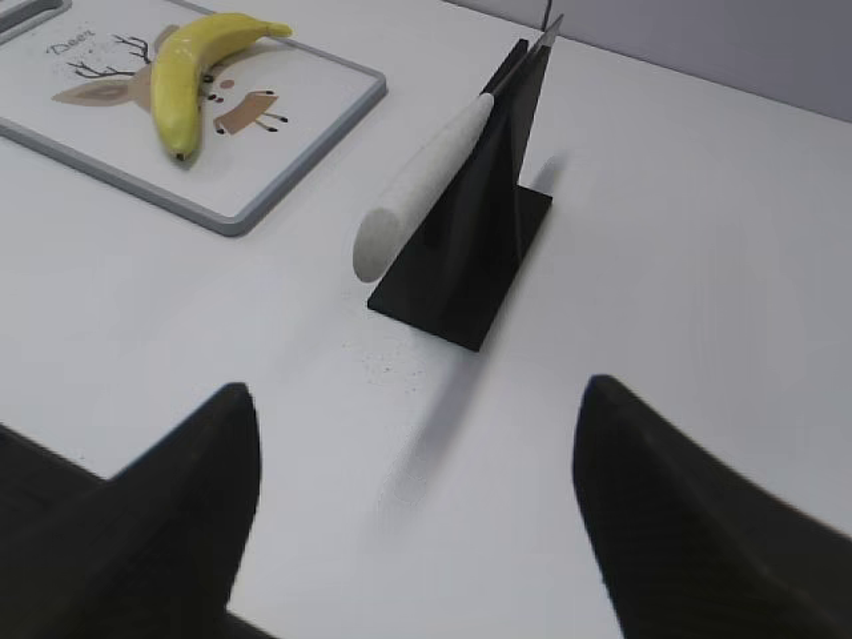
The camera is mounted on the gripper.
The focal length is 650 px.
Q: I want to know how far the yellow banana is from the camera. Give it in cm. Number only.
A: 50.6
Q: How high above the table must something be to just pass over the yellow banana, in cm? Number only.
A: 4.4
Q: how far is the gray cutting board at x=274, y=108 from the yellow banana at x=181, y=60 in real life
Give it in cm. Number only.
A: 7.6
